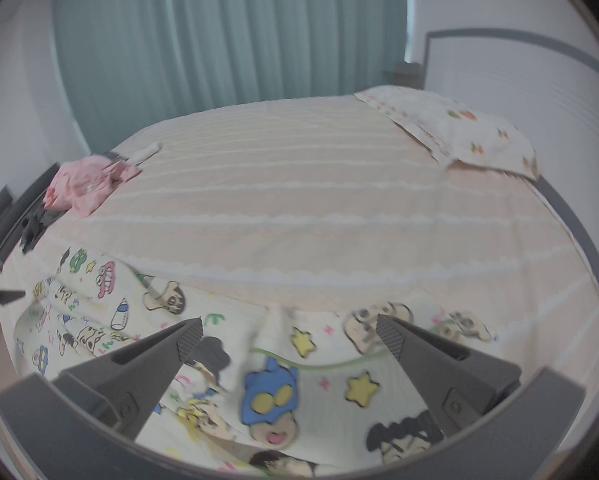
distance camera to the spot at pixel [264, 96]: 110.9 cm
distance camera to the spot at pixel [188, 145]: 46.8 cm
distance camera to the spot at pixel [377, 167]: 29.9 cm
